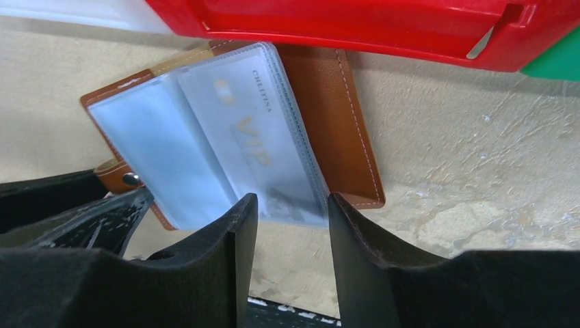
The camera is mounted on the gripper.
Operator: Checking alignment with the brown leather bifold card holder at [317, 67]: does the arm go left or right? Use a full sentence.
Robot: From the hand's current position, the brown leather bifold card holder at [317, 67] is to the right.
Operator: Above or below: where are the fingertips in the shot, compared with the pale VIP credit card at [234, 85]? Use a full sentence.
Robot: The fingertips appear below the pale VIP credit card at [234, 85] in the shot.
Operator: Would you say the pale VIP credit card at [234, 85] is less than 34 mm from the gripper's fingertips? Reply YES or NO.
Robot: NO.
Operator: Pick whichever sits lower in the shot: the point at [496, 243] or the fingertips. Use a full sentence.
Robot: In the shot, the point at [496, 243] appears lower than the fingertips.
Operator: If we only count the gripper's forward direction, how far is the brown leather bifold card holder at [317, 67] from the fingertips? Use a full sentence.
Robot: The fingertips would draw level with the brown leather bifold card holder at [317, 67] after a forward move of 3.6 cm.
